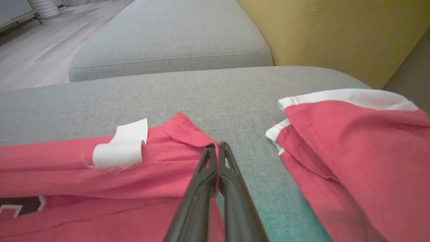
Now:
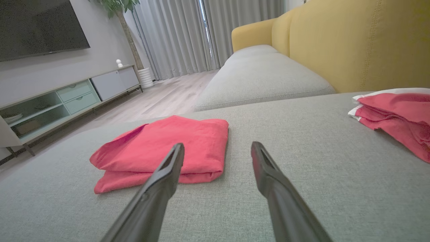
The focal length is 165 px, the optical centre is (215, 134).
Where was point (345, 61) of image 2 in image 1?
[289, 11]
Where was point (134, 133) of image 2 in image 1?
out of view
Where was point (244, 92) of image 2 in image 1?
[144, 47]
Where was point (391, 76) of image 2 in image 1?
[339, 44]
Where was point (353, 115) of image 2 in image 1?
[273, 140]
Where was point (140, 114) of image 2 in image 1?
[32, 62]
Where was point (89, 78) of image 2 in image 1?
out of view
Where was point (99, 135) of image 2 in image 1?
out of view
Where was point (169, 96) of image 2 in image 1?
[79, 32]
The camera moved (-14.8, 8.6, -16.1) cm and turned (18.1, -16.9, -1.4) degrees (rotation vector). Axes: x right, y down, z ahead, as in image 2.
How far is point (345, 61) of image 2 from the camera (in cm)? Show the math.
Match in image 1: (289, 11)
Lens distortion: too large to triangulate
Depth by eye ≈ 53.7 cm
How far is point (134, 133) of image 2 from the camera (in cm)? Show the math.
Match in image 1: out of view, so can't triangulate
Depth by eye ≈ 32.5 cm
